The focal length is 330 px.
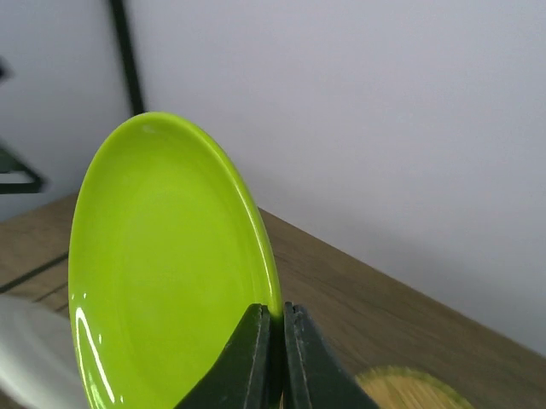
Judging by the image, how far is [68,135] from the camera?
73.4 centimetres

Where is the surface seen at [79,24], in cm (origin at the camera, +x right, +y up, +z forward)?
(-38.9, 36.6, 66.8)

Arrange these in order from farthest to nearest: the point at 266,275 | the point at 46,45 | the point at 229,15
the point at 46,45, the point at 229,15, the point at 266,275

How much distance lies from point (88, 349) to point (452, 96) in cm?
42.5

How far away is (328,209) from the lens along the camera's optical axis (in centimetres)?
58.3

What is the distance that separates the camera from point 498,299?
45.3 cm

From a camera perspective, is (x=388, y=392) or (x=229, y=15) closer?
(x=388, y=392)

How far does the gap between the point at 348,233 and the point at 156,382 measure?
1.523ft

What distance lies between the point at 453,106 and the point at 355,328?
0.318 metres

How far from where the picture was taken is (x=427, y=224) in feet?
1.555

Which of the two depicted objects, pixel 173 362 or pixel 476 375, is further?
pixel 476 375

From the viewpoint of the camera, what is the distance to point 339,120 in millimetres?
494

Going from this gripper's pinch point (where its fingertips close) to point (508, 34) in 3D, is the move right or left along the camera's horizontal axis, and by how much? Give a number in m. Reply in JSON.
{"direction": "right", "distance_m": 0.235}

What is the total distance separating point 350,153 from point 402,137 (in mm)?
84

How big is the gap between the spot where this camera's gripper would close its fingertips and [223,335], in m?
0.047

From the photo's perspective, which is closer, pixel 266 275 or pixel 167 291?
pixel 266 275

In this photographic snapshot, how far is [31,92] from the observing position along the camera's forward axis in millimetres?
649

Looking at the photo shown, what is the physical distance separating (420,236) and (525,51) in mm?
259

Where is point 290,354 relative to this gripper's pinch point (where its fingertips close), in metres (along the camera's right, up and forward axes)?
(0.002, 0.003, -0.026)

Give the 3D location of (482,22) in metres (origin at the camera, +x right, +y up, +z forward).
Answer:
(0.217, 0.187, 0.339)

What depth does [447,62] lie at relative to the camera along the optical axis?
374 millimetres

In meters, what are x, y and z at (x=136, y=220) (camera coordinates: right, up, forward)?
(-0.068, -0.008, 0.167)

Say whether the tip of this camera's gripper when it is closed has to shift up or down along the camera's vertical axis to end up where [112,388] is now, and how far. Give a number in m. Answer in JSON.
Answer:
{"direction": "down", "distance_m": 0.057}

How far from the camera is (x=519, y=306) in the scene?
438 mm

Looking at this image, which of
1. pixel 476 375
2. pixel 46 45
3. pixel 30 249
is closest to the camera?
pixel 476 375

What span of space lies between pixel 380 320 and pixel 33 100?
76.0cm

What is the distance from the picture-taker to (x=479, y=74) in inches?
14.15
